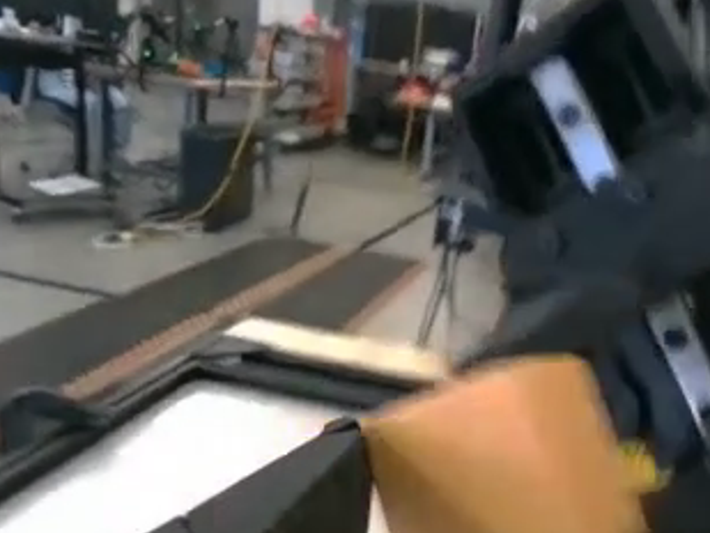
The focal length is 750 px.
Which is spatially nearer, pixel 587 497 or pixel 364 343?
pixel 587 497

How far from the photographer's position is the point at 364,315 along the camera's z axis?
11.201 ft

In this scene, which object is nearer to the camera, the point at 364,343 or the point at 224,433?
the point at 224,433

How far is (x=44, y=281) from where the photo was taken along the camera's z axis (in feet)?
11.991

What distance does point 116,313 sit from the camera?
3.350 m

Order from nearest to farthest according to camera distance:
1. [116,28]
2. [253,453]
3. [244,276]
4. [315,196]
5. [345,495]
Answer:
[345,495], [253,453], [244,276], [116,28], [315,196]

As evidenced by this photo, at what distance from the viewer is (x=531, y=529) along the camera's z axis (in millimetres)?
100

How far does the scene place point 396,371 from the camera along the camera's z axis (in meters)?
0.761

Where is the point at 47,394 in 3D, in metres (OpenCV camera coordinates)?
(-0.232, 0.100, 0.630)

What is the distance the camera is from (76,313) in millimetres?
3328

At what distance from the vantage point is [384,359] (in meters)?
0.798

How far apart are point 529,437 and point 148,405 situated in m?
0.628

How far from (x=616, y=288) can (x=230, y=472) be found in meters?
0.487

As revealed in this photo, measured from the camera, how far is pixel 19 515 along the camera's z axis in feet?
1.737

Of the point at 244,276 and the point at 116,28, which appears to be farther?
the point at 116,28

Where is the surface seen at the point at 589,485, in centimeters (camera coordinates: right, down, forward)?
(3.3, 3.1, 10.1)

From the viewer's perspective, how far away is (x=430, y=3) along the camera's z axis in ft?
17.251

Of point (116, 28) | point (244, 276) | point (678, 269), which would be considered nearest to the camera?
point (678, 269)

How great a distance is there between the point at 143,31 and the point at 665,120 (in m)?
5.304

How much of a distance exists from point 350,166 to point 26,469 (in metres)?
5.325

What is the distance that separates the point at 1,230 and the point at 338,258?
173.3 centimetres

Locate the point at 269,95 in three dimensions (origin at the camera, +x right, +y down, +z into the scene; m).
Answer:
(-0.539, -1.155, 5.403)

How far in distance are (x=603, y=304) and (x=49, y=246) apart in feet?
14.088
